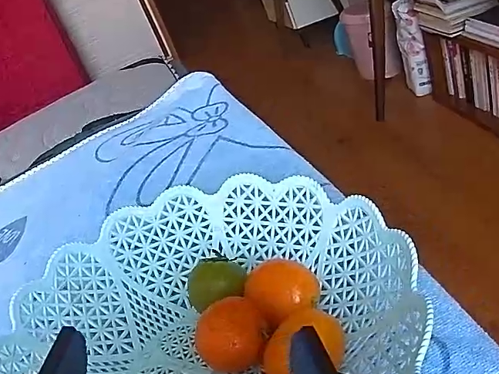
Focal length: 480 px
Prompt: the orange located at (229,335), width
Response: 1.3 inches.

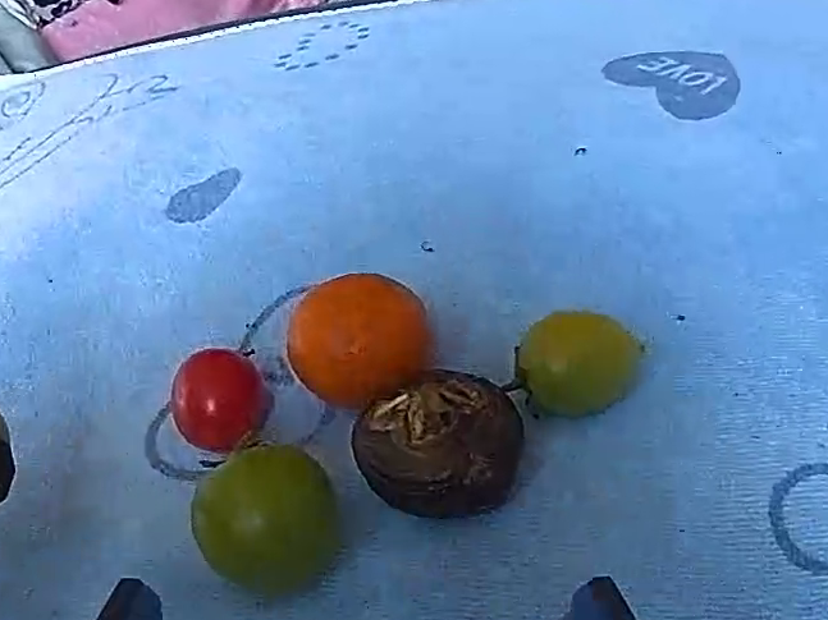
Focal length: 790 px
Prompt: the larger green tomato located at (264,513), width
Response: 1.3 inches.

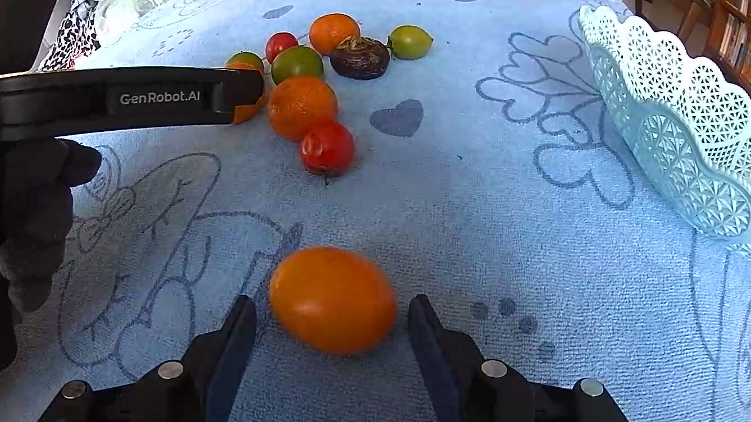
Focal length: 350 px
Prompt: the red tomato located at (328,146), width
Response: 1.0 inches.

